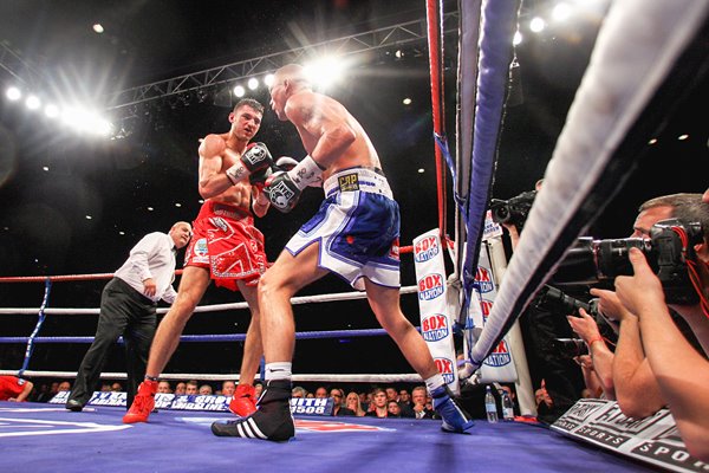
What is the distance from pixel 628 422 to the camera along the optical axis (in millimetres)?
1104

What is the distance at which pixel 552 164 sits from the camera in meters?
0.37

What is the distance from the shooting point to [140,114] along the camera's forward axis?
643 cm

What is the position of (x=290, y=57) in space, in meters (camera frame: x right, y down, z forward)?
(-0.90, -2.51, 5.66)

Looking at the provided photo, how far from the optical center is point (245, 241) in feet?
7.14

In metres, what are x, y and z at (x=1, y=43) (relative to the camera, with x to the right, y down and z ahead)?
(-4.64, -2.54, 5.30)

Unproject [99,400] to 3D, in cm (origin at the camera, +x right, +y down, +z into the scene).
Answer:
(-232, 149, 367)

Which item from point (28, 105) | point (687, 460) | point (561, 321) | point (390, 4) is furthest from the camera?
point (28, 105)

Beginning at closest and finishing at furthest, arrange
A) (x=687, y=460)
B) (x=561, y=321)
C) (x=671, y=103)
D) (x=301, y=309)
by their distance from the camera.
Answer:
(x=671, y=103)
(x=687, y=460)
(x=561, y=321)
(x=301, y=309)

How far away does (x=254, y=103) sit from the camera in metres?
2.46

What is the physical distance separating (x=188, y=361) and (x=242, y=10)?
882 cm

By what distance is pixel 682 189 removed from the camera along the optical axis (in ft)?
26.9

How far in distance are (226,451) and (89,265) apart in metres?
13.0

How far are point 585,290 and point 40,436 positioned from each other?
251cm

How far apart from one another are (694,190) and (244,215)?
10.1 metres

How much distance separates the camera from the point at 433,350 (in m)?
2.40

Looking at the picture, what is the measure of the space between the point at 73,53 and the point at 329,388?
821 centimetres

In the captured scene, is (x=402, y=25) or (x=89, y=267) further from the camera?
(x=89, y=267)

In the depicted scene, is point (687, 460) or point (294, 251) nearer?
point (687, 460)

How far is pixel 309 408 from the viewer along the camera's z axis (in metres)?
3.05

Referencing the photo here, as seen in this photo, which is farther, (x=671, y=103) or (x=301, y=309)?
(x=301, y=309)

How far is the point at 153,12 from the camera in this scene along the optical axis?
16.0 feet

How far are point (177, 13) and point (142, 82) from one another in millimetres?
1720
